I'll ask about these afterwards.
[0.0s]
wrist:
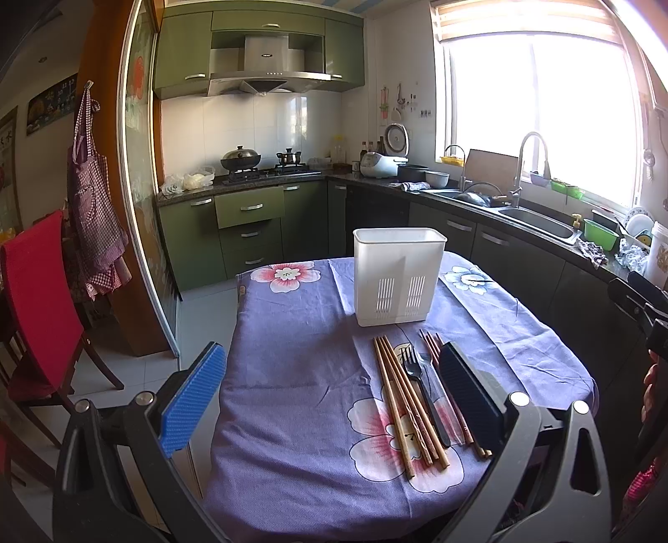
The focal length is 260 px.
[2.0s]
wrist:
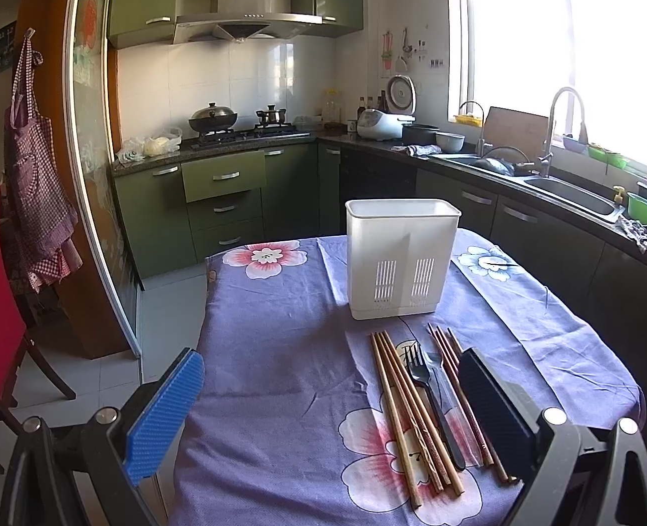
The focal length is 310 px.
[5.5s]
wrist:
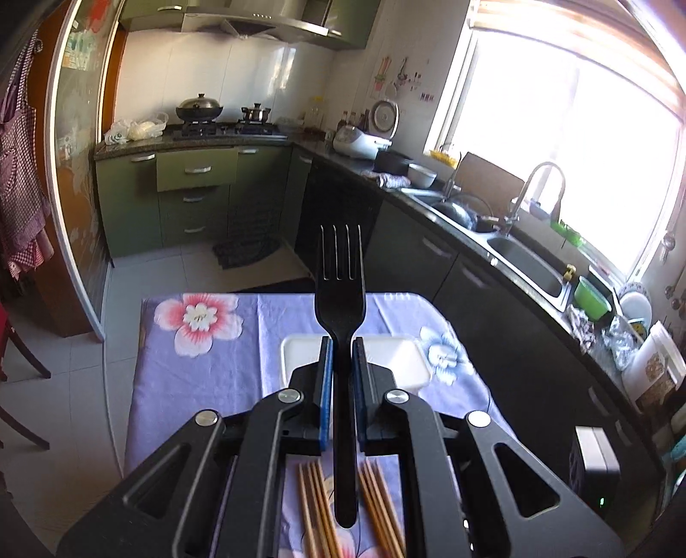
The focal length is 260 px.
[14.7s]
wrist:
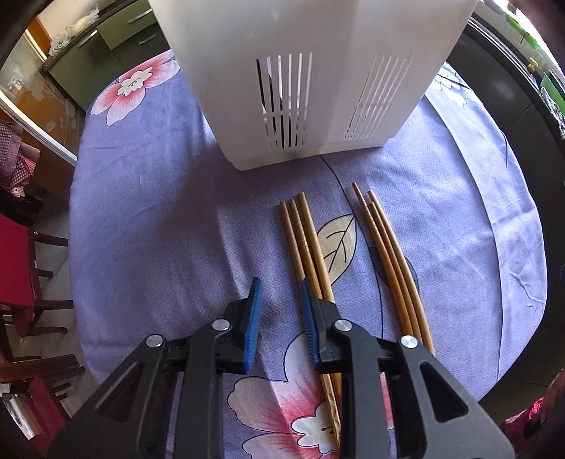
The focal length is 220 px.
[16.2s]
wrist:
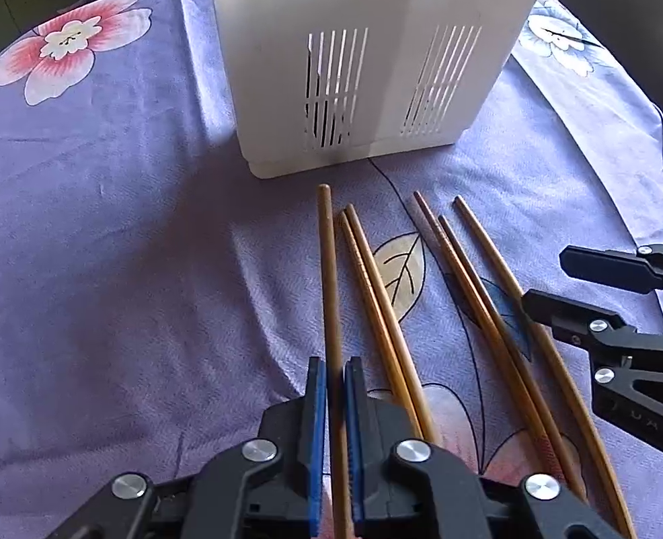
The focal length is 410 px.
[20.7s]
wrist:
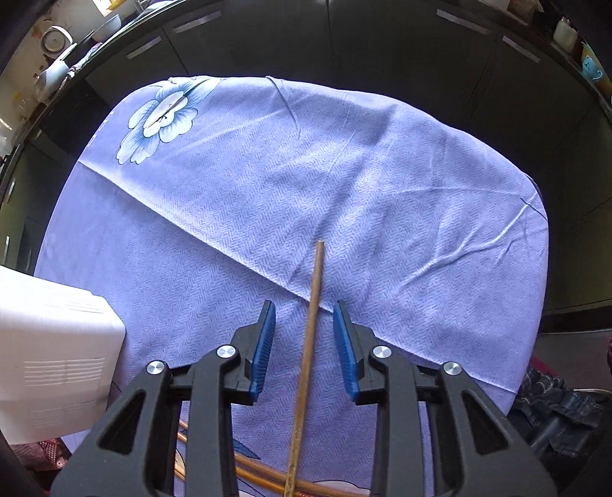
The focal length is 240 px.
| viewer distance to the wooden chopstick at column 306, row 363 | 0.122 m |
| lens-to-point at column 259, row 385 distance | 0.074 m |
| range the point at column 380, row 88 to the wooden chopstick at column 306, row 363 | 0.665 m |
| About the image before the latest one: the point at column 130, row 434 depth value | 0.165 m |
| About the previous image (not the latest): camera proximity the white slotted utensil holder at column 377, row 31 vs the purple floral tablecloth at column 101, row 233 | The white slotted utensil holder |
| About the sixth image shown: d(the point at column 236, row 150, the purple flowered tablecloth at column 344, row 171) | 0.085 m |
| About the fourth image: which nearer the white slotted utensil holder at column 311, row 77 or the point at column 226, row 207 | The white slotted utensil holder at column 311, row 77 |
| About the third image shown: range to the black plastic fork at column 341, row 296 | 0.137 m |
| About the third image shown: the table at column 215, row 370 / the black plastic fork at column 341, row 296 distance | 0.309 m |
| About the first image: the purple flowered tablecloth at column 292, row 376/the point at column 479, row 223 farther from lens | The point at column 479, row 223 |
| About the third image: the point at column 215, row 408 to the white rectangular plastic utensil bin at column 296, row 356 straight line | 0.181 m |
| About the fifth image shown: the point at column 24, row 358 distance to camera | 0.172 m |
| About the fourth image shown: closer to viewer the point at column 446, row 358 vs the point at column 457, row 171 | The point at column 446, row 358 |
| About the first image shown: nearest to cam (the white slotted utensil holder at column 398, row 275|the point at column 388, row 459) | The point at column 388, row 459 |
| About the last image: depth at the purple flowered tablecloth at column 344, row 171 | 0.149 m |
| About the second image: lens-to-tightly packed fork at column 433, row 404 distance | 0.296 m |
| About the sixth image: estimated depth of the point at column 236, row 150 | 0.166 m |
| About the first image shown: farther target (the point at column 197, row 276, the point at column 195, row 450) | The point at column 197, row 276 |
